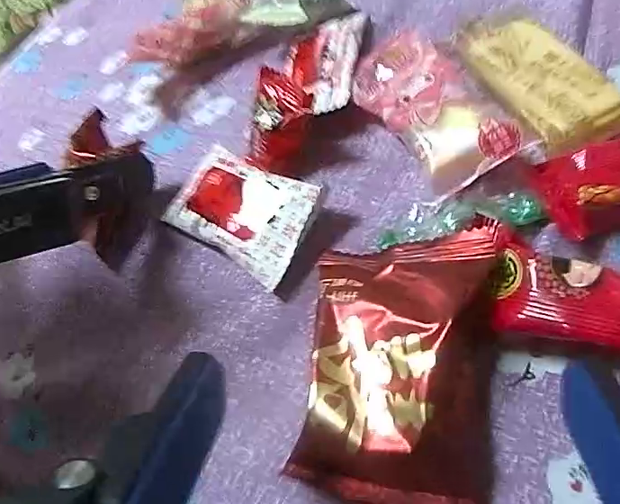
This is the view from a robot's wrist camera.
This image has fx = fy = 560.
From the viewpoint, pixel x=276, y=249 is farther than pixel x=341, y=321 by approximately 4.1 cm.
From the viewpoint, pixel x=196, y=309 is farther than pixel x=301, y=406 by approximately 3.4 cm.
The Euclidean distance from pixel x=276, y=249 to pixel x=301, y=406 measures 5.2 cm.
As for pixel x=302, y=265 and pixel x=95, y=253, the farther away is pixel x=95, y=253.
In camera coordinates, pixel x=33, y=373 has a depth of 20.4 cm.
